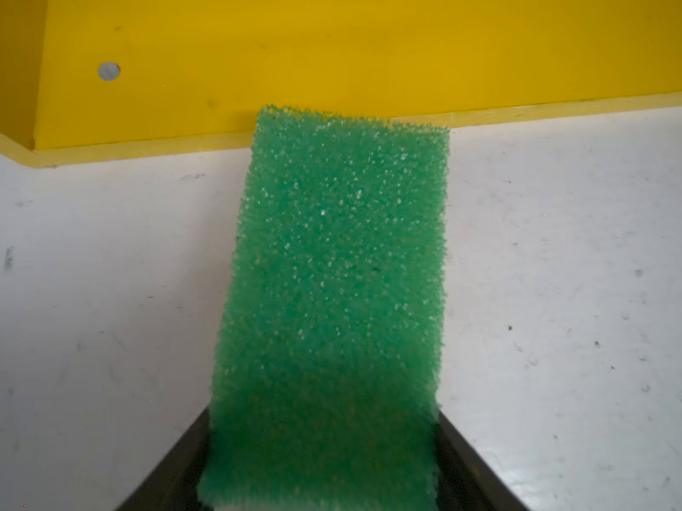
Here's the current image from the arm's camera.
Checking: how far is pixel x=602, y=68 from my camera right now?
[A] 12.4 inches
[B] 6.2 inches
[B] 6.2 inches
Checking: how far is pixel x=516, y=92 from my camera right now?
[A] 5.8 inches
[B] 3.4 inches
[A] 5.8 inches
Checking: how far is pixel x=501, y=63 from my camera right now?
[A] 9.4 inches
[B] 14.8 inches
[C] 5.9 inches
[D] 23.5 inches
[C] 5.9 inches
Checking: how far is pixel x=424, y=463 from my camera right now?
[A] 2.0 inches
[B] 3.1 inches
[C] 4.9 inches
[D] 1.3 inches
[B] 3.1 inches
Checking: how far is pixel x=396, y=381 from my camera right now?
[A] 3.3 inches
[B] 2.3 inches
[A] 3.3 inches
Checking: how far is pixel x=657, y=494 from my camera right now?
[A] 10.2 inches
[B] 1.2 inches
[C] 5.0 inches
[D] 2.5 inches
[C] 5.0 inches
